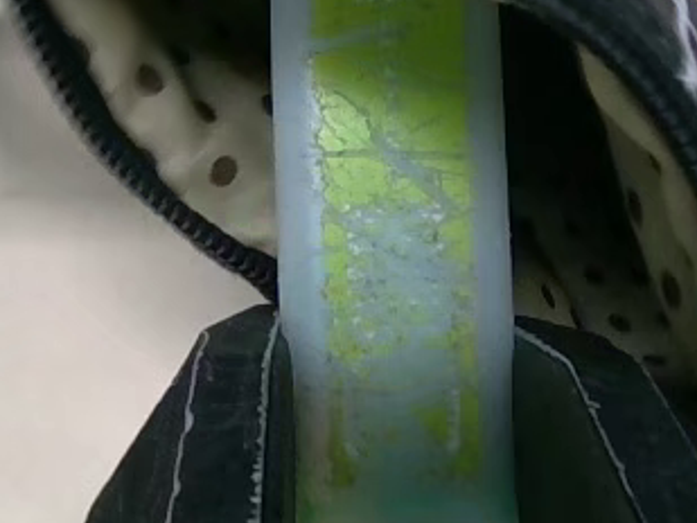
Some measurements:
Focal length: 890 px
Operator: Report the depth value at the highlighter near 389,357.
A) 9.0 centimetres
B) 6.2 centimetres
C) 18.9 centimetres
D) 13.0 centimetres
Robot: A
Operator: What depth would a depth sensor at the camera report for point 334,14?
A) 5.1 centimetres
B) 9.1 centimetres
C) 29.1 centimetres
D) 16.3 centimetres
Robot: B
Operator: I need to know which is nearer the camera, point 382,120 or point 659,447.
A) point 382,120
B) point 659,447
Robot: B
Operator: What is the distance between the camera and point 463,337?
A) 9.0 centimetres
B) 19.0 centimetres
Robot: A
Operator: Quick one: depth of point 501,192?
A) 13.4 centimetres
B) 4.2 centimetres
C) 9.1 centimetres
D) 6.2 centimetres
Robot: C
Operator: Which is the more faraway one, point 382,350 or point 48,260?
A) point 48,260
B) point 382,350
Robot: A
Operator: Estimate the distance that separates point 463,337 and point 382,120.
A) 4.4 centimetres
B) 2.3 centimetres
Robot: B
